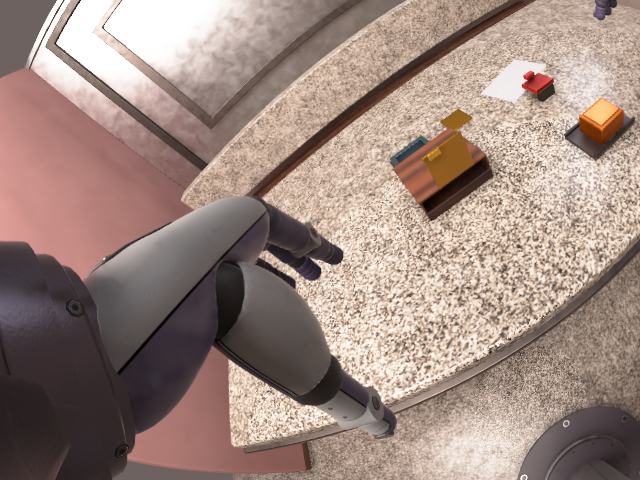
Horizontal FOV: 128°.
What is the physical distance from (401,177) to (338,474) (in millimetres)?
1367

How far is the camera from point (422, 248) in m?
0.582

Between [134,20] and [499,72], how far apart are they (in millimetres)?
1489

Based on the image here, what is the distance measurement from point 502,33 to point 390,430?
4.268 ft

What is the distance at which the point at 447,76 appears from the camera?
83.9 cm

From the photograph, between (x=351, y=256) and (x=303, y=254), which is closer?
(x=303, y=254)

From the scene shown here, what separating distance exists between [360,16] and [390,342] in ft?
4.364

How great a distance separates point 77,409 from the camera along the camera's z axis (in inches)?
1.11

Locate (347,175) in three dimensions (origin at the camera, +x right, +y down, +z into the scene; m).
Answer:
(0.089, -0.208, 0.907)

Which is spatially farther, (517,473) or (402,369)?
(517,473)

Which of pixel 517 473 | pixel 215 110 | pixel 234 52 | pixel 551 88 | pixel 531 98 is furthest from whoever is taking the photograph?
pixel 215 110

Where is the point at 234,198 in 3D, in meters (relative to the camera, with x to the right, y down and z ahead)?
(-0.037, -0.018, 0.119)

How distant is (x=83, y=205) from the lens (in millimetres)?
1006

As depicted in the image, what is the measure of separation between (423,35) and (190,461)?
197.1 cm

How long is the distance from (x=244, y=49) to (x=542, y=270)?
1.346m

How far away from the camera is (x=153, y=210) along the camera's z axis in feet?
4.612

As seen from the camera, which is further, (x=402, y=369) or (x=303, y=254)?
(x=402, y=369)

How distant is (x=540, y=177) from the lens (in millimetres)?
458

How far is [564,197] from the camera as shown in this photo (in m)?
0.404

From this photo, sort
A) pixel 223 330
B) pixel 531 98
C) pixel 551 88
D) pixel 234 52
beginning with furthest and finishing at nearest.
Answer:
pixel 234 52 > pixel 531 98 > pixel 551 88 > pixel 223 330

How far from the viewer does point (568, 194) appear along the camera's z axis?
0.400m

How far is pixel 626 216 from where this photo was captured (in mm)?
295

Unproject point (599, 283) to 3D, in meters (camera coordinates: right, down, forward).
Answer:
(0.487, 0.076, 0.326)
